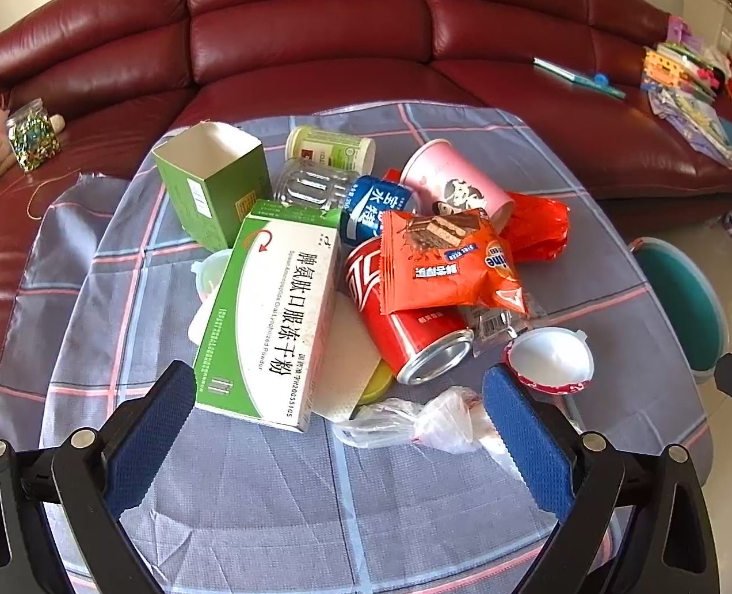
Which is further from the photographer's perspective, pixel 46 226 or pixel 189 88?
pixel 189 88

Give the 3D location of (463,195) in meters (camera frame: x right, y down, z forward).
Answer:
(0.080, -0.080, 0.269)

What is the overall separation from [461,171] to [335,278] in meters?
0.138

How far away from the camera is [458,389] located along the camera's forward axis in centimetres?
20.0

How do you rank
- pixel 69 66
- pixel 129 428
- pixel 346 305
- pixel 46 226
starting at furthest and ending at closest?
pixel 69 66 > pixel 46 226 > pixel 346 305 > pixel 129 428

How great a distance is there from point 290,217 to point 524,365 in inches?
8.07

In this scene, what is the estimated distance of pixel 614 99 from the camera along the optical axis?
76.6 cm

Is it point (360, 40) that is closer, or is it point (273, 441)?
point (273, 441)

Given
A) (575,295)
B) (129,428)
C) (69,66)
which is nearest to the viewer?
(129,428)

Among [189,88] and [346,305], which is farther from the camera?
[189,88]

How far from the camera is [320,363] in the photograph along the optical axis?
9.12 inches

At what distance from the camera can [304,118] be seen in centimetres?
46.0

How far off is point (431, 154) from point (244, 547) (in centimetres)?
32.6

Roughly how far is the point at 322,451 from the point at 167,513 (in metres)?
0.118

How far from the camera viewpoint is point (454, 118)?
471 mm

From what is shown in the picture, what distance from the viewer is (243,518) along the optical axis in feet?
0.596

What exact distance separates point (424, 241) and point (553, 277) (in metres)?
0.156

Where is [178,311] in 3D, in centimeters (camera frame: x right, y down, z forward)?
(-15.8, 1.4, 27.1)

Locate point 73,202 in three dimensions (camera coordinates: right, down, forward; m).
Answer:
(-0.447, -0.137, 0.391)

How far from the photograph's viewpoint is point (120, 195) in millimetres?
446

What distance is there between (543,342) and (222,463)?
24.1 centimetres

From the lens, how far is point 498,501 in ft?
0.626

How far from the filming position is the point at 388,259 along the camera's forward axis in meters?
0.230
